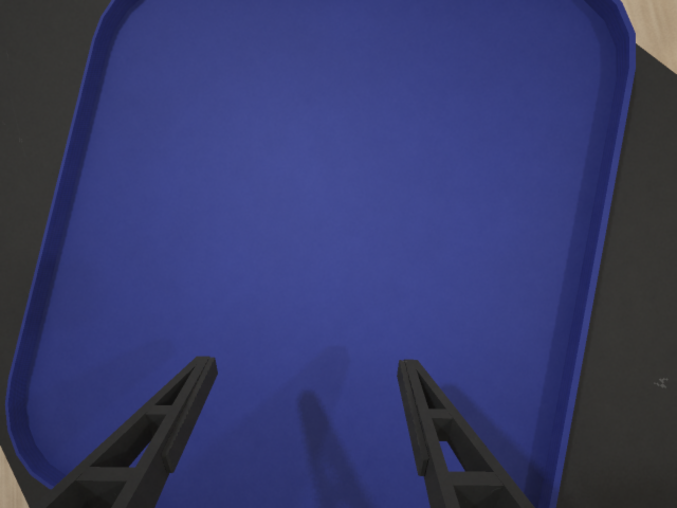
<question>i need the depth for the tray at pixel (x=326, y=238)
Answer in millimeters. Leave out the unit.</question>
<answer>168</answer>
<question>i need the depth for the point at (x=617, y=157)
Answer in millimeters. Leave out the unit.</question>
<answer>134</answer>
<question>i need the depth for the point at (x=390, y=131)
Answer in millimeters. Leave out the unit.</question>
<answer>165</answer>
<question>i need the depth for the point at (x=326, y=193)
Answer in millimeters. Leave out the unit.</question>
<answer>170</answer>
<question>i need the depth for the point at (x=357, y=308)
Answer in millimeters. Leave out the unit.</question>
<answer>161</answer>
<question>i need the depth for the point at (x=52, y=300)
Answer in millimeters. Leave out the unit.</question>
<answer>204</answer>
